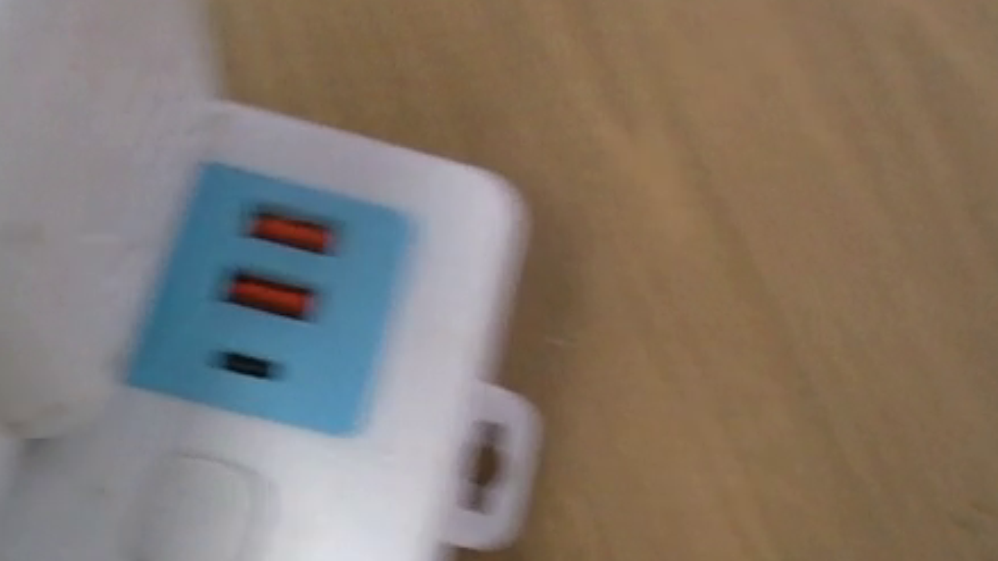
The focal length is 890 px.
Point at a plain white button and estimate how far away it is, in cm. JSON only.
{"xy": [194, 516], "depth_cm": 11.1}
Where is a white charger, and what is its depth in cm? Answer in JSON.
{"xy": [137, 346], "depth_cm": 11.3}
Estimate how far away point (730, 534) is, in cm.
15.2
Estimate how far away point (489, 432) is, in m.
0.145
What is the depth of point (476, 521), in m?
0.139
